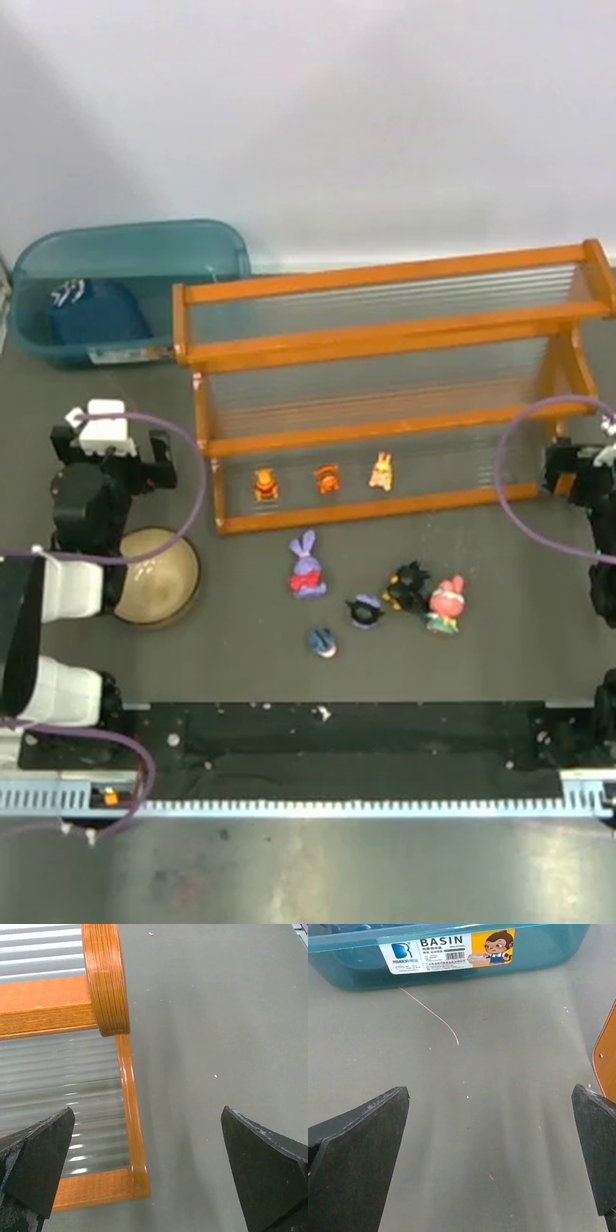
I'd like the distance from the camera to the teal translucent plastic basin at <433, 924>. 24.1 centimetres
lateral offset of the teal translucent plastic basin at <433, 924> from the gripper fingers? left 4.8 centimetres
